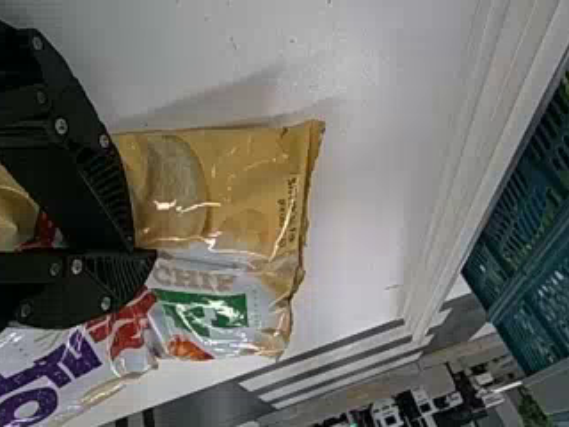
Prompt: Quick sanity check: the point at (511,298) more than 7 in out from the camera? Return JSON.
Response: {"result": true}

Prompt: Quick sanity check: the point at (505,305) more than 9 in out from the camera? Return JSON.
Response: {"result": true}

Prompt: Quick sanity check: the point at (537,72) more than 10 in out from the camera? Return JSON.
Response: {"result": false}

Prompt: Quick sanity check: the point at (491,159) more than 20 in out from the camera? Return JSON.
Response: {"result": false}

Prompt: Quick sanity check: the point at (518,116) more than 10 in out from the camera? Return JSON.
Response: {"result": false}

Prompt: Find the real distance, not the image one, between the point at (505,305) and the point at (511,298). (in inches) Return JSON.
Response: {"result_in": 0.7}

